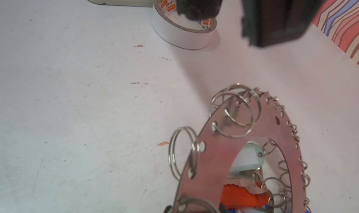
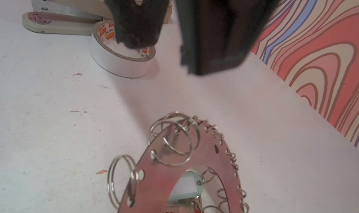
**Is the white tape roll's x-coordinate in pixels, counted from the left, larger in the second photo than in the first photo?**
no

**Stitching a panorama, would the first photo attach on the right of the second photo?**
no

